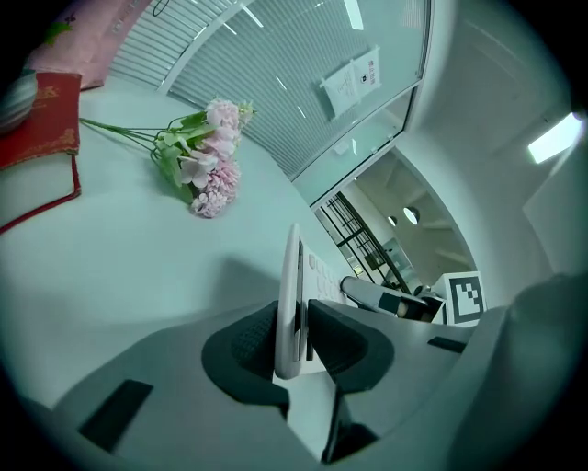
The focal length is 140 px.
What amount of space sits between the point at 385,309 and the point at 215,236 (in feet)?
0.732

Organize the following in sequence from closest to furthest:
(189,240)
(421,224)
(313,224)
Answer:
(189,240) → (313,224) → (421,224)

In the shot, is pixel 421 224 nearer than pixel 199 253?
No

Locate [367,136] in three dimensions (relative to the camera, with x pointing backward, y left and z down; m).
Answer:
(-1.271, -0.845, -1.126)

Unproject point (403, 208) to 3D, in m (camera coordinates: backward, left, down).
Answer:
(-2.985, -2.824, -0.701)

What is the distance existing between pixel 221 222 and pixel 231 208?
43 millimetres

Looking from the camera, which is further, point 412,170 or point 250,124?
point 412,170

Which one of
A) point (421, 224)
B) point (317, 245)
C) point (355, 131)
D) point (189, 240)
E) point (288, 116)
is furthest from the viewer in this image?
point (421, 224)

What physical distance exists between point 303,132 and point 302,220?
738 mm

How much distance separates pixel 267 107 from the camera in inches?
21.60

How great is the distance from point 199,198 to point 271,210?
7.84 inches

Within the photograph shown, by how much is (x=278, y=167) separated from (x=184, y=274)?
2.358 feet

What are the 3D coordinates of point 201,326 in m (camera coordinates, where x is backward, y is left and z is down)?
(-0.094, 0.079, 0.078)

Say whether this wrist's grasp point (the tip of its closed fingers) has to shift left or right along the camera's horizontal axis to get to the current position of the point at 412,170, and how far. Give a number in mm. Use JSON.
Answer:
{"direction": "right", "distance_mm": 1849}

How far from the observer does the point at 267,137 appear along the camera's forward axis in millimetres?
722

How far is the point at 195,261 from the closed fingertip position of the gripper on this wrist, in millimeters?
114

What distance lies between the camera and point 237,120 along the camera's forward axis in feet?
0.446

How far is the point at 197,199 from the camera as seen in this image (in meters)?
0.144

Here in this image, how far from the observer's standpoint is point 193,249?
0.131m

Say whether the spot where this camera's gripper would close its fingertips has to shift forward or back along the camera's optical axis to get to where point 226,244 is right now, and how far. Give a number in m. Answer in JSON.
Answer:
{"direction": "forward", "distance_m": 0.062}

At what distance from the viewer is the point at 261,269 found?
7.58 inches

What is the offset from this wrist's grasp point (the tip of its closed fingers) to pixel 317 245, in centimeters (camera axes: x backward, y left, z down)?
(-31.8, -6.7, -2.4)

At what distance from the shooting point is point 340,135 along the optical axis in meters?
1.011

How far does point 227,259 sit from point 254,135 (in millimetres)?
790

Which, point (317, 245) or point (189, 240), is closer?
point (189, 240)

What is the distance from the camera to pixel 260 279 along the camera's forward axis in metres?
0.181

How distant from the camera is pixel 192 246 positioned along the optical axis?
132mm
